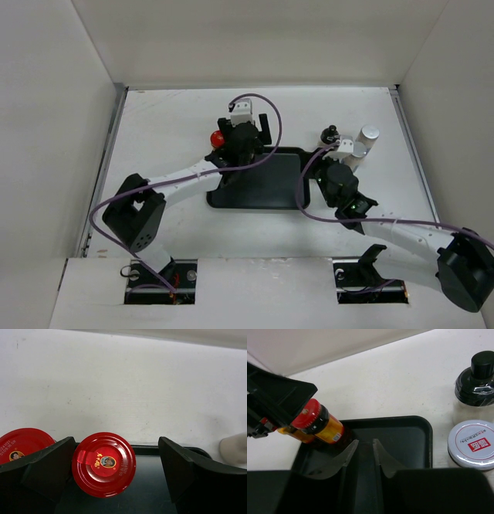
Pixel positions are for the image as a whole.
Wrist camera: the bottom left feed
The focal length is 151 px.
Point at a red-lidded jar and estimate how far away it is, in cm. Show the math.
Location: (103, 464)
Opposite edges: (103, 432), (103, 497)
Size in pixels = 497 − 432 = 65 px
True size ≈ 6.5 cm
Depth = focal length × true size / size in pixels = 151 × 6.5 / 65 = 15.1 cm
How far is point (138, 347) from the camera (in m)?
0.40
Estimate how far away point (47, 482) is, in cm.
9.5
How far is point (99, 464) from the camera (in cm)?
15.2
